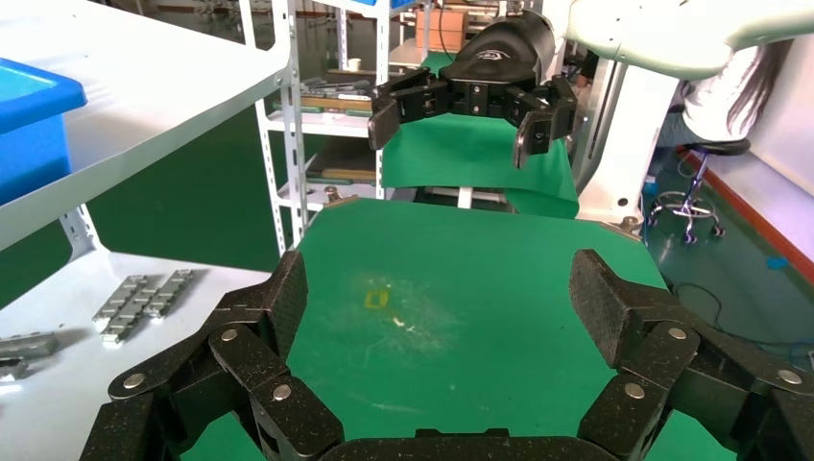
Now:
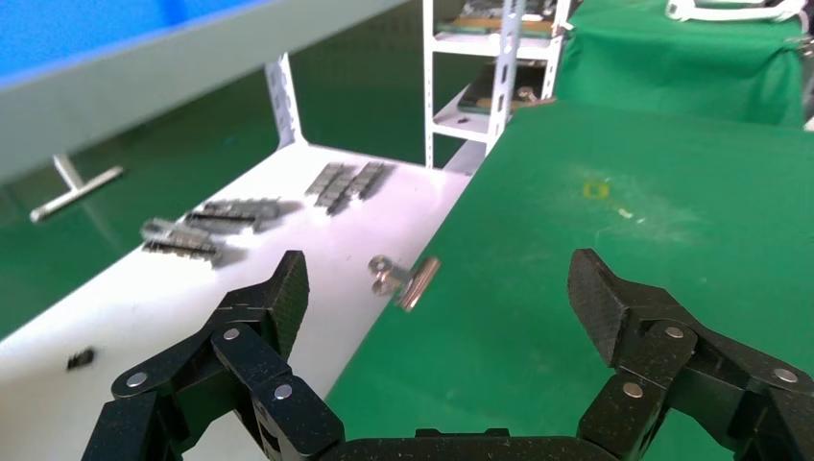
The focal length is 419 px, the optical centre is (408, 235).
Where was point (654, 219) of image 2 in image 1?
[422, 326]
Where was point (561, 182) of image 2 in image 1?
[345, 295]
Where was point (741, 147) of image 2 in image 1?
[500, 242]
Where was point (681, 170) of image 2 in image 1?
[450, 270]
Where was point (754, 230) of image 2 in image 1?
[500, 327]
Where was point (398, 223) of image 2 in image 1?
hidden
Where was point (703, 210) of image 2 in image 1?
[463, 311]
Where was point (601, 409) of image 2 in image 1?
on the gripper
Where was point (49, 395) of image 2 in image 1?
out of view
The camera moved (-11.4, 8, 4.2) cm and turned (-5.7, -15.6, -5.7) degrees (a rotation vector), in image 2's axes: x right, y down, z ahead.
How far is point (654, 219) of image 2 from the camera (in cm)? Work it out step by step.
Same point in image 1: (422, 326)
Lens distortion: small
Without the rotation = (422, 326) rotated by (5.7, 15.6, 5.7) degrees = (531, 293)
Shift in x = 531 - 654 = -123 px
Pixels from centre = 531 - 408 = 123 px
Depth = (focal length * move right - pixels from centre * move ahead) / shift = (419 * (-11.4) - 123 * 4.2) / (-123) = (-4776.6 - 516.6) / (-123) = -5293.2 / (-123) = 43.0 cm
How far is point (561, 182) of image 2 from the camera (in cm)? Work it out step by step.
Same point in image 1: (345, 295)
Lens distortion: small
Without the rotation = (345, 295) rotated by (5.7, 15.6, 5.7) degrees = (456, 252)
Shift in x = 456 - 561 = -105 px
Pixels from centre = 456 - 408 = 48 px
Depth = (focal length * move right - pixels from centre * move ahead) / shift = (419 * (-11.4) - 48 * 4.2) / (-105) = (-4776.6 - 201.6) / (-105) = -4978.2 / (-105) = 47.4 cm
